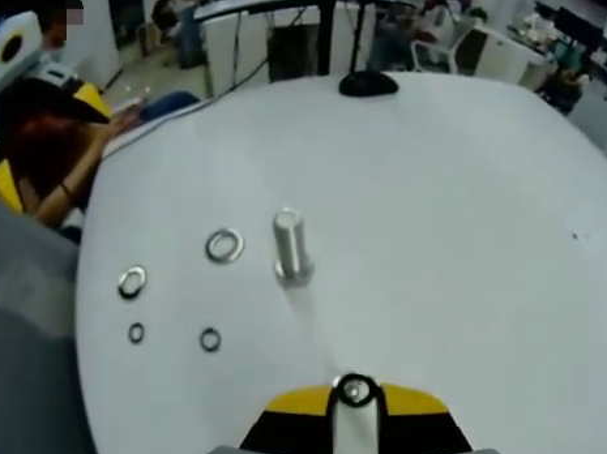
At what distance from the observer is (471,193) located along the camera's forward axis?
284 millimetres

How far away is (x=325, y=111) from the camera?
0.40m

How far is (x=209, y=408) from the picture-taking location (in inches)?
6.27

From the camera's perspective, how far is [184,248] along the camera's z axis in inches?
9.78

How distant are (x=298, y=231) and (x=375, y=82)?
1.241 ft

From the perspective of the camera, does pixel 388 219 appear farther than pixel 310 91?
No

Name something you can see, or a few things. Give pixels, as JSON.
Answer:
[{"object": "small washer", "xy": [357, 390]}]

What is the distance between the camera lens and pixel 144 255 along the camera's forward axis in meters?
0.25

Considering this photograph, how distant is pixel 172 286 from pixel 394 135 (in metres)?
0.33

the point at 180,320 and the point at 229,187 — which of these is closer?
the point at 180,320

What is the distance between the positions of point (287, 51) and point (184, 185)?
7.114 ft

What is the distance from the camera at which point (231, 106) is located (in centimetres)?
42.4

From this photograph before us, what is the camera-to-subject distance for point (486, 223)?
25.4cm

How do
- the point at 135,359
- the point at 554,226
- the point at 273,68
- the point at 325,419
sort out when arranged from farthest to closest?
the point at 273,68
the point at 554,226
the point at 135,359
the point at 325,419

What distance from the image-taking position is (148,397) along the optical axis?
16.3 cm

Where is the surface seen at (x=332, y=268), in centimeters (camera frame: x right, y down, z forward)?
(2.4, 3.4, 22.8)

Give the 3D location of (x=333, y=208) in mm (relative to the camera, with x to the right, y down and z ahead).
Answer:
(29, -19, 271)

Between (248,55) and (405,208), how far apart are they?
197.7 cm
